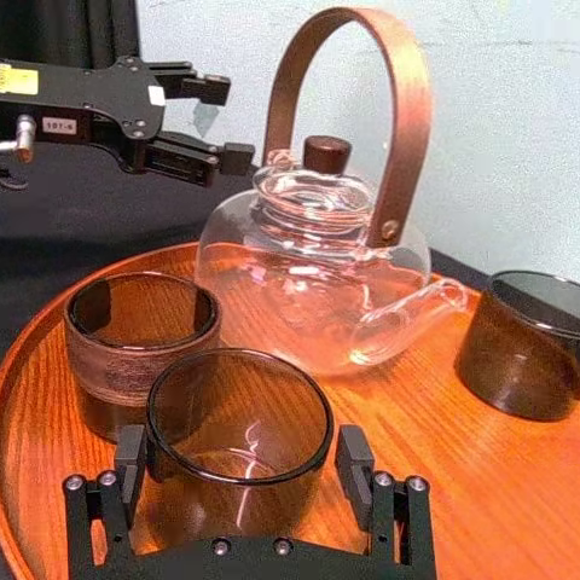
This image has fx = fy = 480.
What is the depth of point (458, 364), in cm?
28.4
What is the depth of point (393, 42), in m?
0.203
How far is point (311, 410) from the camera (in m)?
0.180
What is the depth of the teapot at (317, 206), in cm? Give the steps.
True size ≈ 18.7 cm
Endpoints: (288, 47), (347, 372)
Size in pixels = sqrt((347 - 288)^2 + (372 - 47)^2) = 330 px
Distance = focal length * true size / size in pixels = 480 * 18.7 / 330 = 27.2 cm
